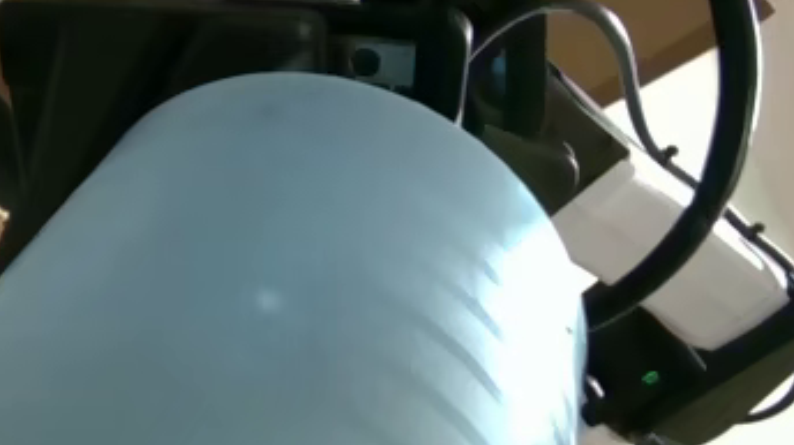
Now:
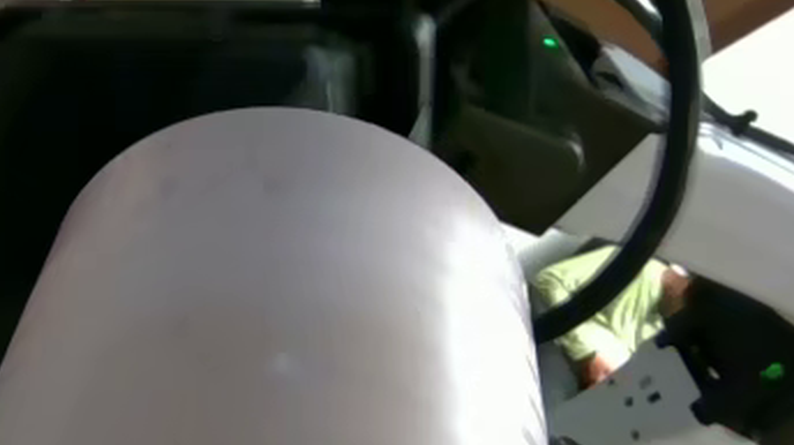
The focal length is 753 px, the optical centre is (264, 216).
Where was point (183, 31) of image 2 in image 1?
moved
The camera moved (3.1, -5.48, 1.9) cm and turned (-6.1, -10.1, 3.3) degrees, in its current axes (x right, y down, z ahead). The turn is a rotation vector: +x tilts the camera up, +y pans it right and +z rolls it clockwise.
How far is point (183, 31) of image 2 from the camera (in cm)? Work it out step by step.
In image 1: it moved, so can't triangulate
Depth ≈ 13.8 cm
